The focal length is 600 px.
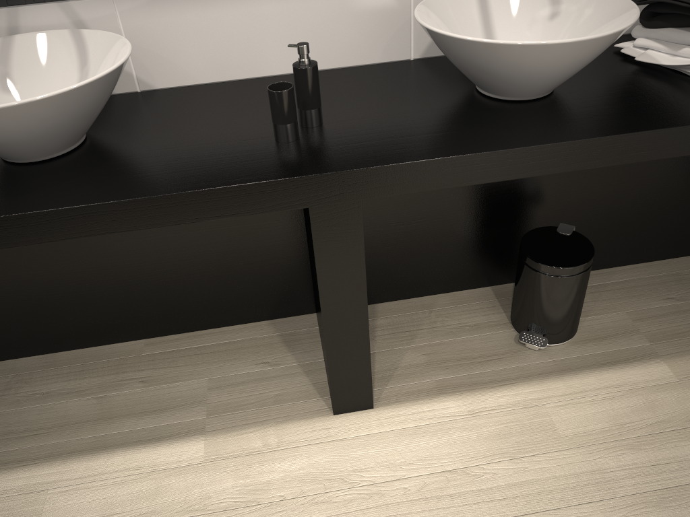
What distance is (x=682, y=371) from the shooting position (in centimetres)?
189

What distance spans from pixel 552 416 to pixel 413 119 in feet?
3.21

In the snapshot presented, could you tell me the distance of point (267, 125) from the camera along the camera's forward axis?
1.57 metres

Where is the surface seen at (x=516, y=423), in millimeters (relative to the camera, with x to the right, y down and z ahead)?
(508, 548, 1769)

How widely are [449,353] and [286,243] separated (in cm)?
66

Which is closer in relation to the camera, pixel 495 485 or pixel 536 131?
pixel 536 131

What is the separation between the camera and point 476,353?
6.58 ft

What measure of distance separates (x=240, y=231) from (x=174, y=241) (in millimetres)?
213

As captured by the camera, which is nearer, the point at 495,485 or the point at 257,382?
the point at 495,485

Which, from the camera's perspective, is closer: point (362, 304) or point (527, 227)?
point (362, 304)

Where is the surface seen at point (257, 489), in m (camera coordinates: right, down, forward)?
(-0.24, 0.69, 1.65)

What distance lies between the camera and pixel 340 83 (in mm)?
1777

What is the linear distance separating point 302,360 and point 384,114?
90 centimetres

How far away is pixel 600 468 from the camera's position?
5.37 feet

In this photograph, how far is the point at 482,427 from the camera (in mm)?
1766

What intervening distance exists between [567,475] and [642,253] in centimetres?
104

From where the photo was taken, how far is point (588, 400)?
182 cm

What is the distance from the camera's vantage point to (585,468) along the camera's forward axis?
1.64m

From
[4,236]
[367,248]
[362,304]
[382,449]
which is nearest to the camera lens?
[4,236]

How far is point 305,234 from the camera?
2.01 metres

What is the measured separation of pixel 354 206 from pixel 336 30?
0.69 metres

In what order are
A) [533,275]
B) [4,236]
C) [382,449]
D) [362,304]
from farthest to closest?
[533,275], [382,449], [362,304], [4,236]

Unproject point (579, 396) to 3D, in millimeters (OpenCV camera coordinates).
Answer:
(719, 484, 1835)
